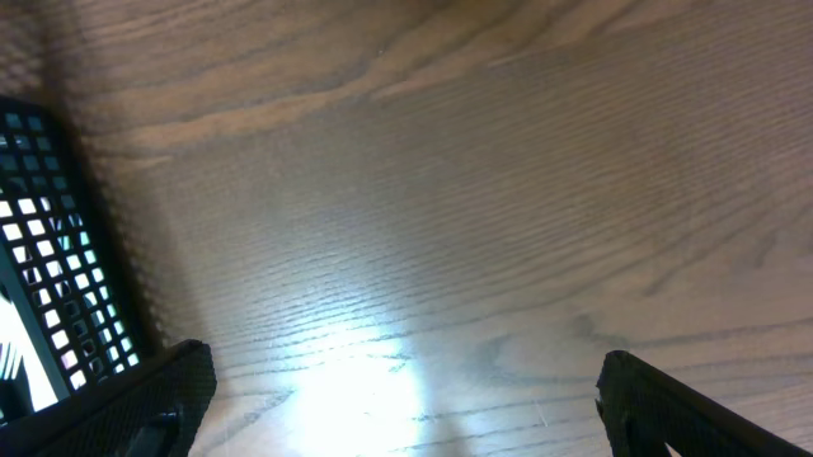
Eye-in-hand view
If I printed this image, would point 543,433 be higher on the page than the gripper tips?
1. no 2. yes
1. no

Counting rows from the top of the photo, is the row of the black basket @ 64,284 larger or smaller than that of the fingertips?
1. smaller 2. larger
1. smaller

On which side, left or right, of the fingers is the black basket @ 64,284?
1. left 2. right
1. left

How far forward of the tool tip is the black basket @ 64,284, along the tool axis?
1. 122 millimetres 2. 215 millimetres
1. 122 millimetres

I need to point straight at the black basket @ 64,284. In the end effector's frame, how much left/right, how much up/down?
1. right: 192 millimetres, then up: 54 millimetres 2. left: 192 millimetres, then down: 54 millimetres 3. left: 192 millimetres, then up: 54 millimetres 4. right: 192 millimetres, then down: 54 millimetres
2. left: 192 millimetres, then down: 54 millimetres

